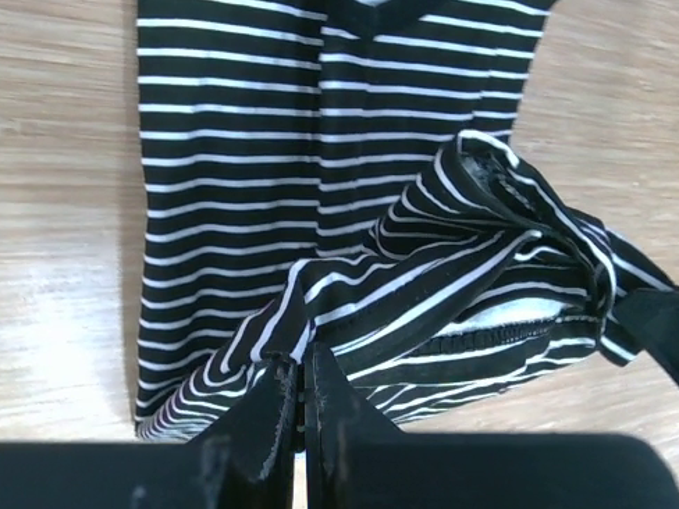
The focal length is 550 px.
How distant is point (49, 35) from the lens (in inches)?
7.11

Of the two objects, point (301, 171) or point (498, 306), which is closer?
point (498, 306)

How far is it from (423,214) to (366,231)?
0.076m

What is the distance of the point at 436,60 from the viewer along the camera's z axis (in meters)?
0.239

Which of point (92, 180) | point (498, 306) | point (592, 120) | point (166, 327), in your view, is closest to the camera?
point (498, 306)

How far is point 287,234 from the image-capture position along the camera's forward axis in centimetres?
23.6

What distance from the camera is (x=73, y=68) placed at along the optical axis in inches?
7.36

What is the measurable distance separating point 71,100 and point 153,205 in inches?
1.79

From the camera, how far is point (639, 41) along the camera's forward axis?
12.45 inches

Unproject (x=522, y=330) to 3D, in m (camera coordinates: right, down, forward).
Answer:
(0.058, 0.024, 0.176)

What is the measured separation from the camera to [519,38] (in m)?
0.260

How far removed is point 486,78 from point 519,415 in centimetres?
23.5

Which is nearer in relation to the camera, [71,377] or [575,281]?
[575,281]

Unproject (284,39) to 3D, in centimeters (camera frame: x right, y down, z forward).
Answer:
(-2.1, -8.1, 20.9)

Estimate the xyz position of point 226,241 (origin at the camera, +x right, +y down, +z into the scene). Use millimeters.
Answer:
(-47, -5, 224)

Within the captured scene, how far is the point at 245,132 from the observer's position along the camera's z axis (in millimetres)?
213

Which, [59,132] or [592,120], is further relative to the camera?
[592,120]

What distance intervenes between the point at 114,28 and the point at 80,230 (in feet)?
0.243

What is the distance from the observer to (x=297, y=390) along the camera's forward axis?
0.334 feet

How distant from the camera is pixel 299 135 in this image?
0.225 meters

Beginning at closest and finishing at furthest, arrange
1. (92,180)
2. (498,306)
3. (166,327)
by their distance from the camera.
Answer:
(498,306), (92,180), (166,327)

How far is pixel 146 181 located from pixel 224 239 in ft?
0.129
